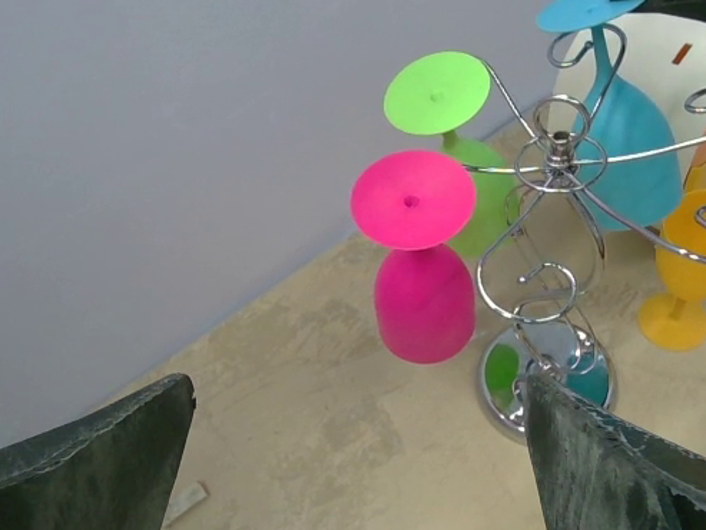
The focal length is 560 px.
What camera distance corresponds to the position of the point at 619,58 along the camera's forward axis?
377mm

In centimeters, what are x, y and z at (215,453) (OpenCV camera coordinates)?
(-15.8, 21.8, 64.3)

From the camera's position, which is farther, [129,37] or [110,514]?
[129,37]

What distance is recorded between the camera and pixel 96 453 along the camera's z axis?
3.91 inches

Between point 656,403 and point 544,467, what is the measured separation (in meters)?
0.511

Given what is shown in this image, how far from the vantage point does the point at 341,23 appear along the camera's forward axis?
63.2 centimetres

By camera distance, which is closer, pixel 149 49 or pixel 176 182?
pixel 149 49

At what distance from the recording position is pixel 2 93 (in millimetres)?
495

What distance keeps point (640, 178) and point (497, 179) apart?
0.108 m

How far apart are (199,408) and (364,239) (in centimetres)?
31.1

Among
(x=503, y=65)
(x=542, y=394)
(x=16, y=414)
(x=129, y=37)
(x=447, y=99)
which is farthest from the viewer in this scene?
(x=503, y=65)

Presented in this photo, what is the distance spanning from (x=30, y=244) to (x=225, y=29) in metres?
0.289

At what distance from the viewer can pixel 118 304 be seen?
0.669 m

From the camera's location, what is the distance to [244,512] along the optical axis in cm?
59.2

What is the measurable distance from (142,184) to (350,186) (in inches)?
10.77

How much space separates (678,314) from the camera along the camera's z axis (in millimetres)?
588

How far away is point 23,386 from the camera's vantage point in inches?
25.85

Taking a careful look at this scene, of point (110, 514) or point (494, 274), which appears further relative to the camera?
point (494, 274)

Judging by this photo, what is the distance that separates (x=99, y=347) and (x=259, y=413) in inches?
8.33

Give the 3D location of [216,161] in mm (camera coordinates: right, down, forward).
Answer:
(-151, -115, 639)

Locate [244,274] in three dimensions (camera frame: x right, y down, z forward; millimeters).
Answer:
(-143, 13, 749)

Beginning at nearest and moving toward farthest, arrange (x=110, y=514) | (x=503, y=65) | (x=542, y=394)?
(x=110, y=514)
(x=542, y=394)
(x=503, y=65)

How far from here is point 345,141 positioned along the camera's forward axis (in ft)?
2.368
